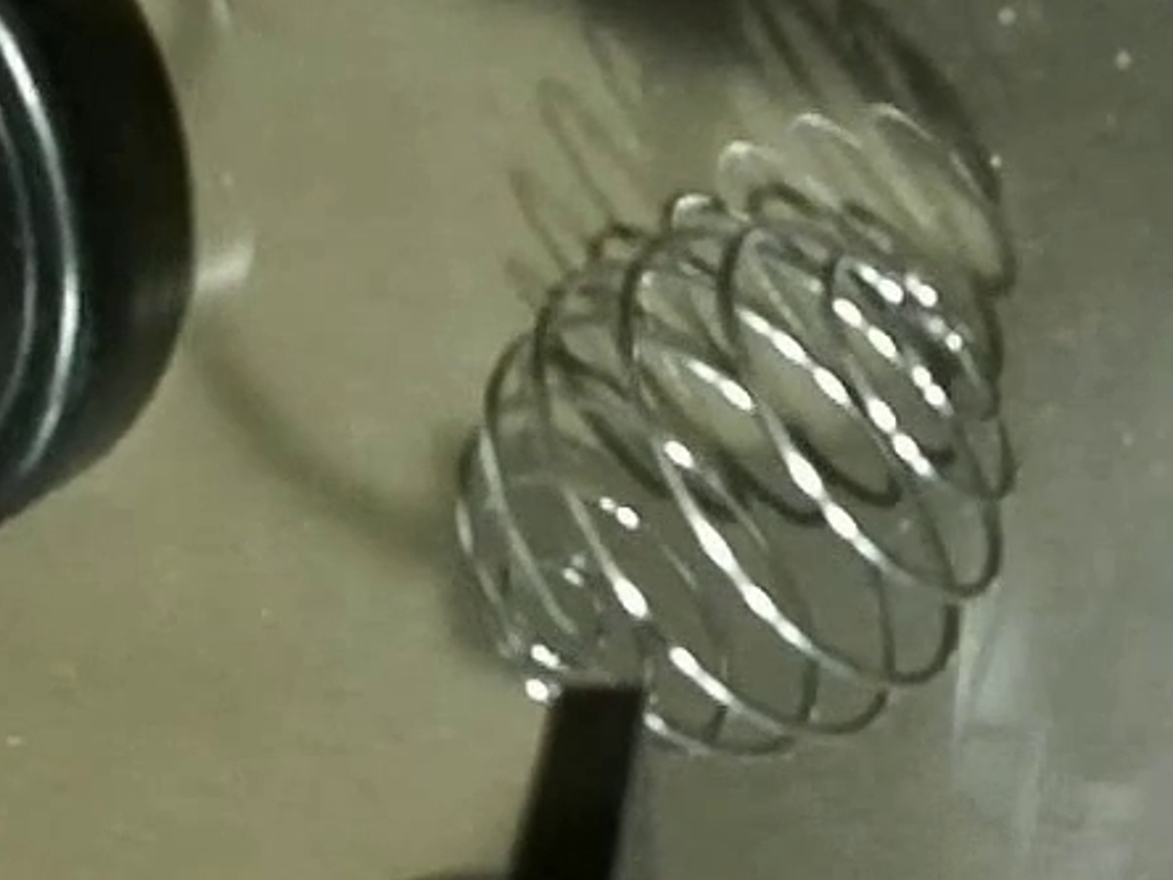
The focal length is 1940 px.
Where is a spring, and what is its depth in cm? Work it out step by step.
Location: (735, 476)
Opposite edges: (479, 430), (1005, 430)
Apparent span = 1005 - 479 = 526 px
Real span ≈ 6.1 cm
Depth = focal length * real span / apparent span = 1940 * 6.1 / 526 = 22.5 cm
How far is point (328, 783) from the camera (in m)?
0.25
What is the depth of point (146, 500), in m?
0.24
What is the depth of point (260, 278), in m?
0.22
